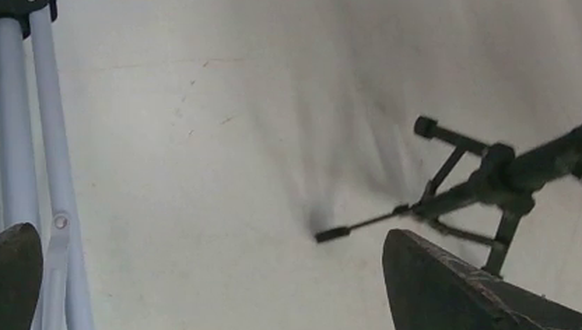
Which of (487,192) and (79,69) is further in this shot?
(79,69)

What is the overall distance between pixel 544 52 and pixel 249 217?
31.6cm

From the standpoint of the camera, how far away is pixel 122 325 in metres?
0.35

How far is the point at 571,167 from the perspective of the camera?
0.28 meters

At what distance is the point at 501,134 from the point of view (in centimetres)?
49.9

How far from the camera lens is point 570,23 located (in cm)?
57.5

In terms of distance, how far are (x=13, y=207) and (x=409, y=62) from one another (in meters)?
0.33

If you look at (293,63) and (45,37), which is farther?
(293,63)

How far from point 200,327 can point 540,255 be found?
10.21 inches

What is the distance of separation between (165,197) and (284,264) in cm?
9.0

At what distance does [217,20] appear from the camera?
45.7cm

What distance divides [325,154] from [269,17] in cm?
12.0

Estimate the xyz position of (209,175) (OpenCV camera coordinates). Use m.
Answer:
(-0.057, 0.007, 0.405)

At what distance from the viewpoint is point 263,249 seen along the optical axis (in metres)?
0.40

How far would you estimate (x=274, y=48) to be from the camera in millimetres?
463

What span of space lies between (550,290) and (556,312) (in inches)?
15.42

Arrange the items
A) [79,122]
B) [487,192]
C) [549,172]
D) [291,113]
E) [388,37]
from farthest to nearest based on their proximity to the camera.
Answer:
[388,37] > [291,113] > [79,122] > [487,192] > [549,172]

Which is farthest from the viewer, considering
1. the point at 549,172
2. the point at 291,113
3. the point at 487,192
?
the point at 291,113

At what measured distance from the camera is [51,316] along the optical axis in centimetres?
27.6

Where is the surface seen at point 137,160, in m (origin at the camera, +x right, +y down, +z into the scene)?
(-0.103, -0.003, 0.392)

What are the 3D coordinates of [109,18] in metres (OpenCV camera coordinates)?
(-0.133, -0.107, 0.428)

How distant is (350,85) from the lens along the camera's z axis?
0.47 m

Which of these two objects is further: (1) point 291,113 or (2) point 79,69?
(1) point 291,113
